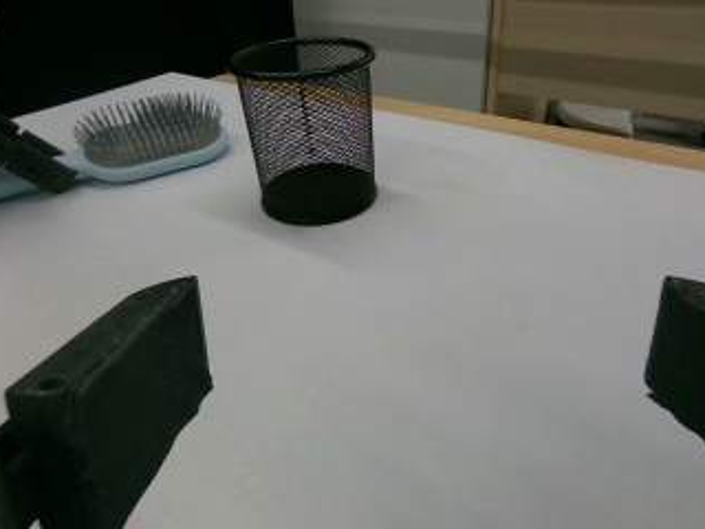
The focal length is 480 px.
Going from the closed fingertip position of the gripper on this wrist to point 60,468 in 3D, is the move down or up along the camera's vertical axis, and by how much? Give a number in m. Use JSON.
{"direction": "down", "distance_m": 0.019}

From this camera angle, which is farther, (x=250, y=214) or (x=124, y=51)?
(x=124, y=51)

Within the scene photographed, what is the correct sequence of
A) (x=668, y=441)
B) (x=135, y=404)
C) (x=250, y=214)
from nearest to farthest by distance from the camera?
(x=135, y=404) < (x=668, y=441) < (x=250, y=214)

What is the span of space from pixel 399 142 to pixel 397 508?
32.2 centimetres

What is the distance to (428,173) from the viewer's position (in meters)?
0.367

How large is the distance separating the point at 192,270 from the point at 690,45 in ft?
4.354

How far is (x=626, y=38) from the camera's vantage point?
3.827 feet

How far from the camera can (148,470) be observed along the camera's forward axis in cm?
7.3

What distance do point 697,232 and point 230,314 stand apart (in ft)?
0.898

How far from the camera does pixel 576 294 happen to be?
23.9cm

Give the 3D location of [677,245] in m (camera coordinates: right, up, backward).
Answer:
(0.188, 0.011, -0.264)

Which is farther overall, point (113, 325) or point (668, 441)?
point (668, 441)

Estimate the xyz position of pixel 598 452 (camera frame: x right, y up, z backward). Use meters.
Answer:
(0.090, -0.069, -0.169)

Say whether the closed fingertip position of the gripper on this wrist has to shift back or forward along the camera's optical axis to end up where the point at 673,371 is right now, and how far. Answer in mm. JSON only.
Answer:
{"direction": "back", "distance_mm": 28}

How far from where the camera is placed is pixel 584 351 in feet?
0.681

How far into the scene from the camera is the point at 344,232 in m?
0.306

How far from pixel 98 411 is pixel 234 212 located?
0.285 meters

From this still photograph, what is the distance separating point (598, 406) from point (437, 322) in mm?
79

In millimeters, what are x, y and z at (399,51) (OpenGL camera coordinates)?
(155, 687, -1534)

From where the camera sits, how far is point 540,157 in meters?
0.374

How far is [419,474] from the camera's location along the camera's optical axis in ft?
0.556

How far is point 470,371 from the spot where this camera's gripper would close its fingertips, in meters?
0.108

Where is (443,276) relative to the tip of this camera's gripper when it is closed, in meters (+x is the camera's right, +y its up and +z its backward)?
(0.035, 0.000, -0.149)

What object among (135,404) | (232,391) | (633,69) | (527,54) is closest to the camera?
(135,404)

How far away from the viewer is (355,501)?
0.164 m

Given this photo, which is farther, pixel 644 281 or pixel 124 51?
pixel 124 51

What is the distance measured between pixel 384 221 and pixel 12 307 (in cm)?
21.7
